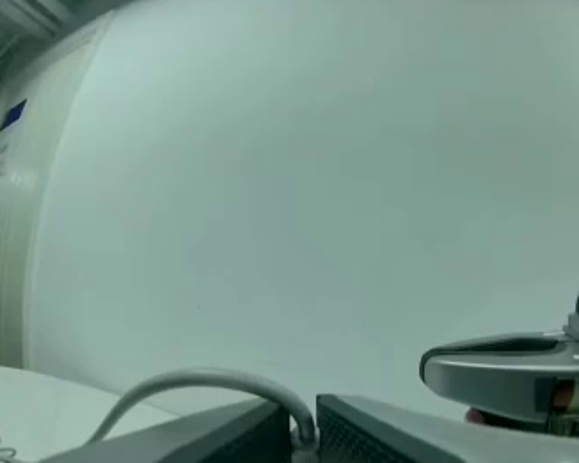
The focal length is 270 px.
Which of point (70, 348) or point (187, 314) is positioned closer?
point (187, 314)

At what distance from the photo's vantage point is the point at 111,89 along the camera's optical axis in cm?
73.2

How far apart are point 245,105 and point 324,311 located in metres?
0.474

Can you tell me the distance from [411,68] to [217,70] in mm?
458

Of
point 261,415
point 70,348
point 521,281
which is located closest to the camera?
point 261,415

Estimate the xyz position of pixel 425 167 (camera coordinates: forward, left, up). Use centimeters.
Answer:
(46.6, -25.1, 12.3)

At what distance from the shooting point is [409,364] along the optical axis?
1.329ft

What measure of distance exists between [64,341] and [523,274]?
1.100 metres

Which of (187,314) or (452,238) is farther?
(187,314)

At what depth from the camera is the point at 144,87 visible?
68.7 centimetres

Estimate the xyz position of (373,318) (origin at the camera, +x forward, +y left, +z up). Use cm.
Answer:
(43.7, -14.7, -15.0)

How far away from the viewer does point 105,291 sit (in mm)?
583

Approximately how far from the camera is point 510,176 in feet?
1.391

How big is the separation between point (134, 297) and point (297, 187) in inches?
17.39

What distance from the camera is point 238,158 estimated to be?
560 millimetres

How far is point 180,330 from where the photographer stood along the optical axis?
0.516 metres

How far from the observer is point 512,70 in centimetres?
45.8

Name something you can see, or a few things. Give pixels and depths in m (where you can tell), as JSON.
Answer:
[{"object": "cable", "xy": [192, 378]}, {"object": "table", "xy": [66, 398], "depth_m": 0.437}]
